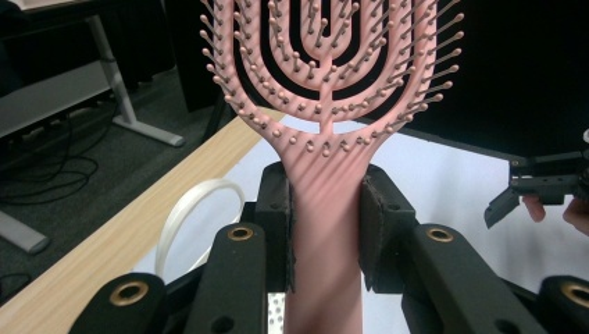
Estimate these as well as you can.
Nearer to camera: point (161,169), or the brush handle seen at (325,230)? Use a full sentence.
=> Comparing point (161,169) with the brush handle seen at (325,230), the nearer to the camera is the brush handle seen at (325,230).
